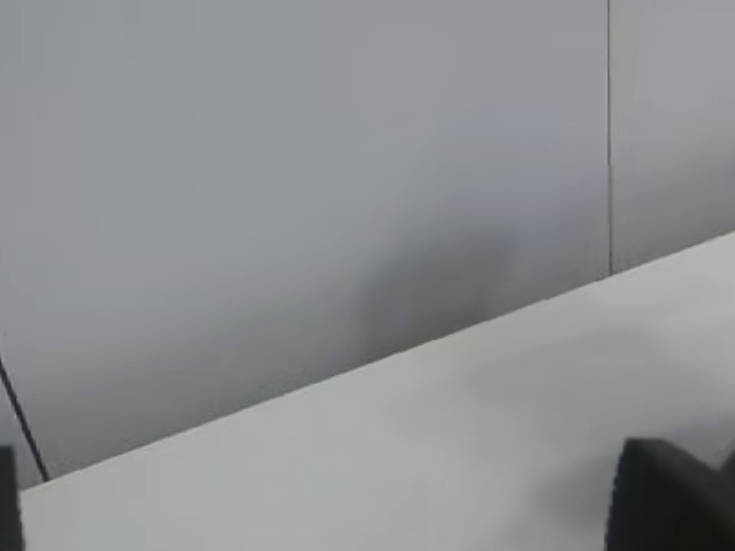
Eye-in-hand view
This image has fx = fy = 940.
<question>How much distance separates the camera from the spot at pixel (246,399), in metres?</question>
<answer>The camera is 0.546 metres from the spot at pixel (246,399).</answer>
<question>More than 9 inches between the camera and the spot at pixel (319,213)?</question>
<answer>yes</answer>
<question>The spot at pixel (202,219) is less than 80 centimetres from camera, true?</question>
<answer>yes</answer>
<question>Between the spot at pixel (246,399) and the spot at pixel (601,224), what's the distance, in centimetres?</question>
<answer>Somewhere around 25.6 centimetres.</answer>
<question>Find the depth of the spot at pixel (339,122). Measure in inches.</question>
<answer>Roughly 19.4 inches from the viewpoint.</answer>
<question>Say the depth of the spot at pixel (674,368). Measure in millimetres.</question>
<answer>Close to 474 millimetres.</answer>
